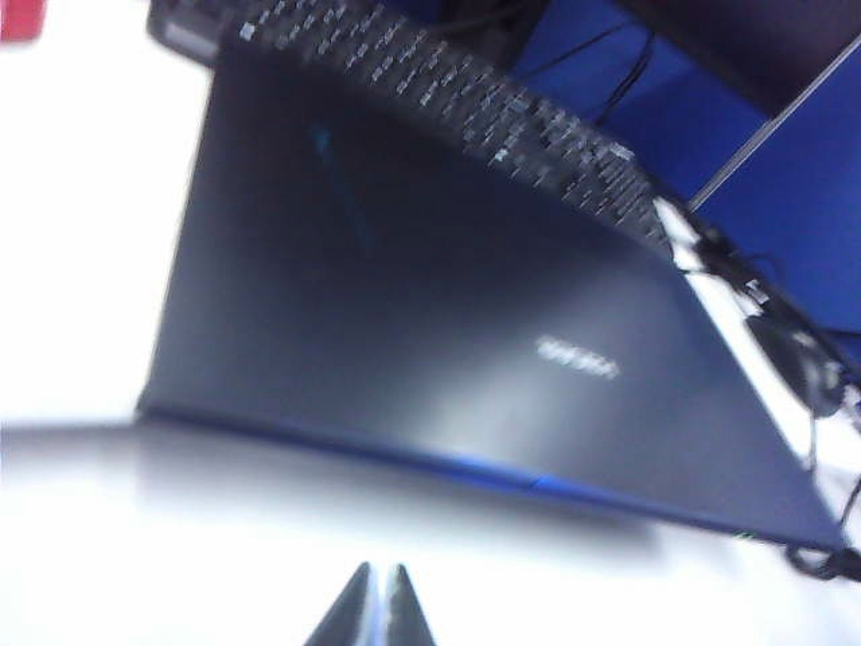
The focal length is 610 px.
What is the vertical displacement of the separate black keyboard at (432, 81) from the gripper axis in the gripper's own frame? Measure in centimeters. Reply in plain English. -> In the gripper frame, the separate black keyboard's up/down displacement from the approach line is 1.8 centimetres up.
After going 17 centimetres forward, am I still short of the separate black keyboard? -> yes
